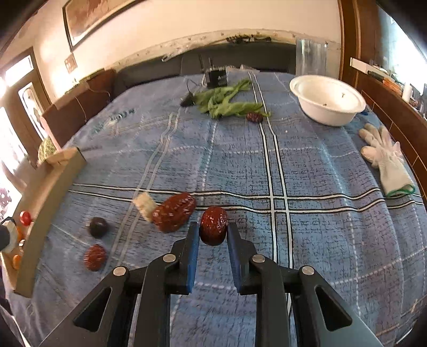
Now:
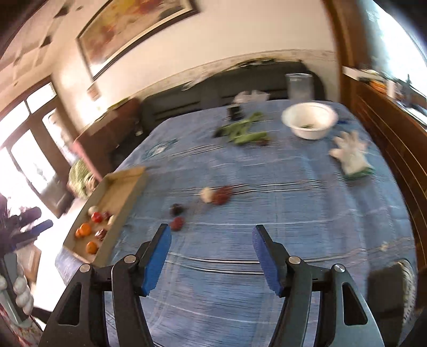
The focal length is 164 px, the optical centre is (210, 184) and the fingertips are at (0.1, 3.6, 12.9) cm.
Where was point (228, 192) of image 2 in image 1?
[184, 208]
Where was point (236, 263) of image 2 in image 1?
out of view
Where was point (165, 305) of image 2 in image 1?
out of view
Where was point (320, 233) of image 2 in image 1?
[355, 302]
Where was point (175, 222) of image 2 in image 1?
[91, 255]
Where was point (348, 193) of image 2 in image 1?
[393, 227]
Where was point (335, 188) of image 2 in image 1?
[378, 215]
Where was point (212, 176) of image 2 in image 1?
[165, 167]
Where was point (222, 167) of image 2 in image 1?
[184, 151]
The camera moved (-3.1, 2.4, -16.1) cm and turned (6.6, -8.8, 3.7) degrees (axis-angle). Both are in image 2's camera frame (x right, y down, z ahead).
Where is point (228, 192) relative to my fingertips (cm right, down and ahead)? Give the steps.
Same point in image 1: (184, 208)
Lens distortion: small
Corrected for the turn = (184, 208) rotated by (-6.6, 8.8, -3.7) degrees = (211, 228)
Parallax in y = 228 − 192 = 36 px
Pixels from centre = 228 − 184 = 44 px
Depth = (focal length × move down − pixels from centre × move ahead) / parallax = (164 × 2.4 − 44 × (-16.1)) / 36 = (393.6 − (-708.4)) / 36 = 1102 / 36 = 30.6 cm
Right of the camera ≈ 3.2 cm
Down from the camera ≈ 1.6 cm
From the fingertips = (right, down, depth) − fingertips = (3.2, 1.6, 30.6) − (0.1, 3.6, 12.9) = (3.1, -2.0, 17.7) cm
Is that point where the fingertips would close? no
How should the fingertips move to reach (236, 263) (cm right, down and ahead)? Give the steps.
Same point in image 1: out of view, so can't triangulate
Estimated depth ≈ 21.2 cm
Right of the camera ≈ 3.6 cm
Down from the camera ≈ 11.3 cm
From the fingertips = (right, down, depth) − fingertips = (3.6, 11.3, 21.2) − (0.1, 3.6, 12.9) = (3.5, 7.7, 8.3) cm
Is that point where the fingertips would close? no
